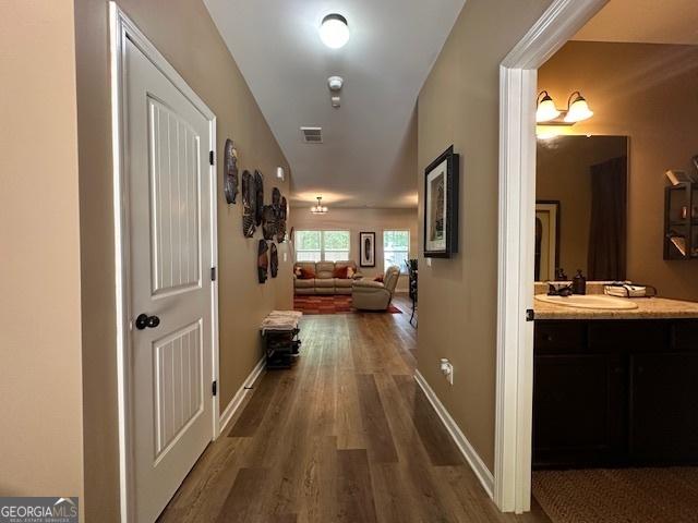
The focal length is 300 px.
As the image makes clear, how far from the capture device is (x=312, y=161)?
4.79m

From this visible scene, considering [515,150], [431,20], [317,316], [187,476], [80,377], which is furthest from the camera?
[317,316]

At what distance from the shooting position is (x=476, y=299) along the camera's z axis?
5.40 feet

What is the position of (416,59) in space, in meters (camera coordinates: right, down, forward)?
(0.50, -1.51, 2.27)

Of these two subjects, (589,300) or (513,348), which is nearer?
(513,348)

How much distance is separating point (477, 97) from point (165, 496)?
8.15 feet

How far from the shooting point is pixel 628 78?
2.05 metres

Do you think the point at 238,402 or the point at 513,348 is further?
the point at 238,402

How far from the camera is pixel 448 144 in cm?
207

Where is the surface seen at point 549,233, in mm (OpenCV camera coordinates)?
(1420, -197, 2152)

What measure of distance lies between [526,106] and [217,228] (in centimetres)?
180

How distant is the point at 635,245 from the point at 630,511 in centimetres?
161

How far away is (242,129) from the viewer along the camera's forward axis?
250 centimetres

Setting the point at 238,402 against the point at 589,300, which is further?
the point at 238,402

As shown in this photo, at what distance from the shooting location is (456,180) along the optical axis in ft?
6.18

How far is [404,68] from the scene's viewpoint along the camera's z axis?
7.79ft

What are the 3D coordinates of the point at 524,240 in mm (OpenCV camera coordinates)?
(771, -94, 1337)

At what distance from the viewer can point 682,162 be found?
203 centimetres

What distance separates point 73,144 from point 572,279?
107 inches

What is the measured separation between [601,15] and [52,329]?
2.87m

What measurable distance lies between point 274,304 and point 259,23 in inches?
112

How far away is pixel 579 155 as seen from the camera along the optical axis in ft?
7.04

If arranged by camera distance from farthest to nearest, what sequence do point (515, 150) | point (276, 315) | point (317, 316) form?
1. point (317, 316)
2. point (276, 315)
3. point (515, 150)
